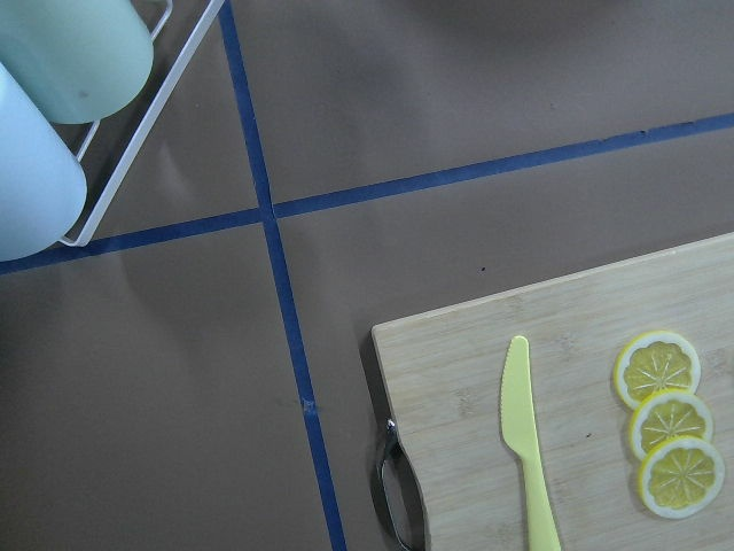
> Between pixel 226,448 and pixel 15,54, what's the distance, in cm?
Approximately 25.7 cm.
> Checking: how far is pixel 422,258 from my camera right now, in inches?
Approximately 14.5 in.
